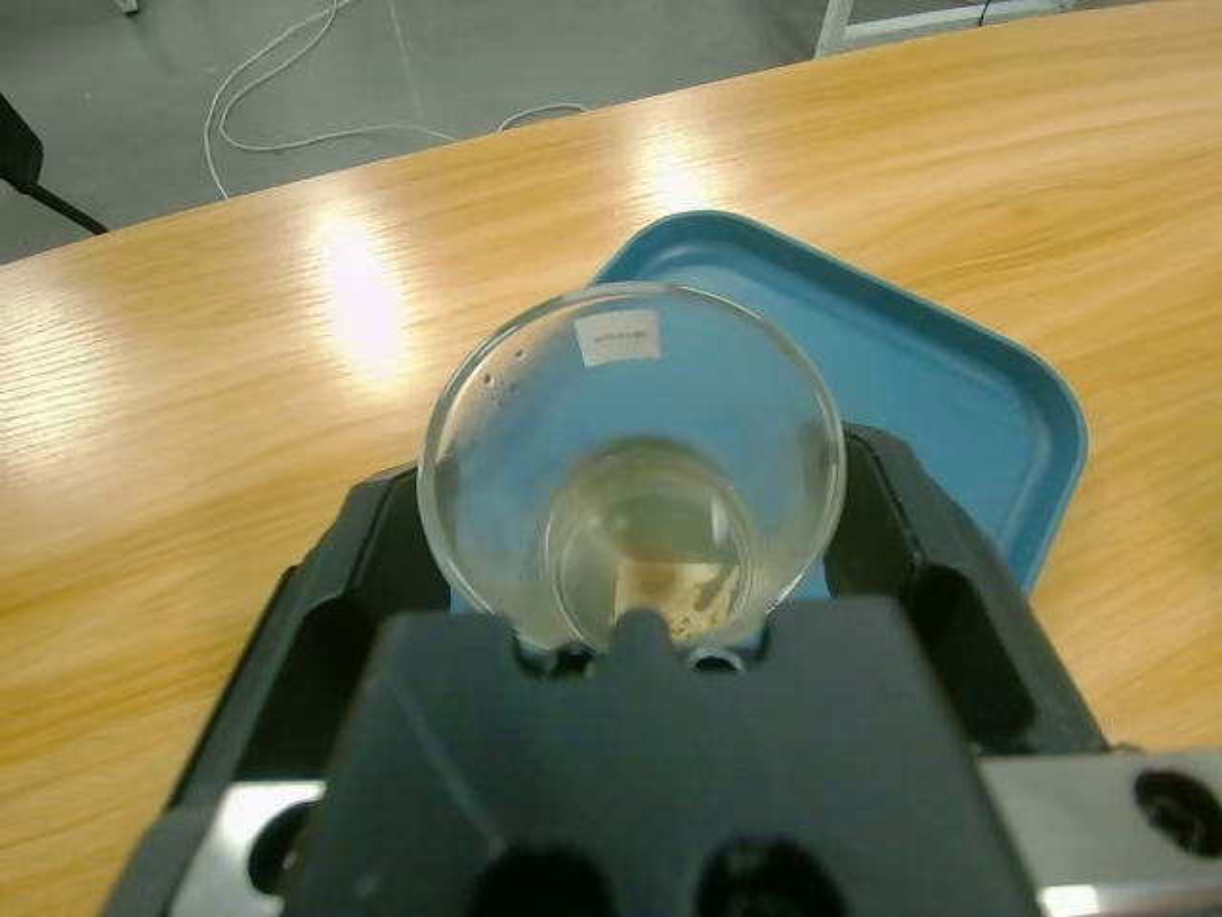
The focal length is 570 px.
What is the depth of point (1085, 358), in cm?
20.4
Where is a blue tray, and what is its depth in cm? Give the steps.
Location: (995, 425)
Opposite edges: (676, 216), (1068, 499)
Apparent size = sqrt((1068 - 676)^2 + (499 - 216)^2) = 483 px
Actual size: about 16.4 cm
Depth = focal length * actual size / apparent size = 570 * 16.4 / 483 = 19.4 cm
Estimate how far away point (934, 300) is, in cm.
21.5
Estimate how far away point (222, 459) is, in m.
0.194
